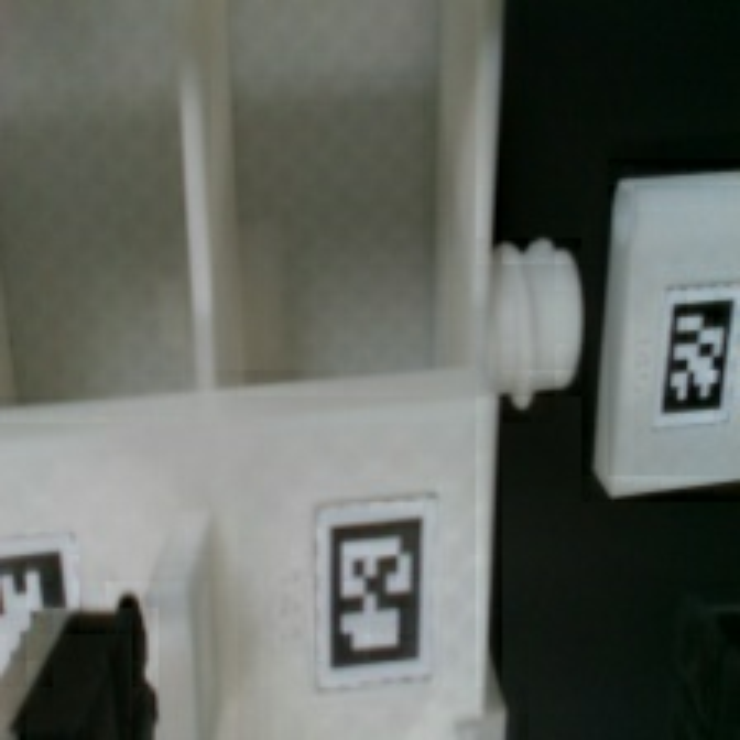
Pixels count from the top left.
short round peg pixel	column 530, row 322
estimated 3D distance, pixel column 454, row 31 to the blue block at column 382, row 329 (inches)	No blue block in view
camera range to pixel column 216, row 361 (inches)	5.1
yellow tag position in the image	Yellow tag not visible
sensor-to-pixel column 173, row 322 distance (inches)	6.2
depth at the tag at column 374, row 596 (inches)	5.0
